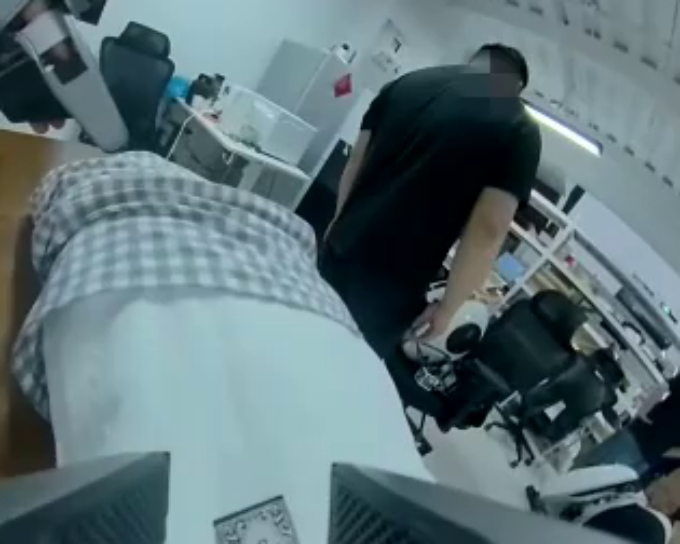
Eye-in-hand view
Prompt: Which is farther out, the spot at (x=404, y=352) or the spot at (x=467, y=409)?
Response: spot at (x=404, y=352)

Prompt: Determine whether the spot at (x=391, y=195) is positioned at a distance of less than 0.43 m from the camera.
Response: No

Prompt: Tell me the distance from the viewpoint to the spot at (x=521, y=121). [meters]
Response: 0.81

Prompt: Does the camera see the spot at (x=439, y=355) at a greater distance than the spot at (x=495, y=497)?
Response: No

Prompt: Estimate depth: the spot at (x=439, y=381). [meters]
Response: 1.40

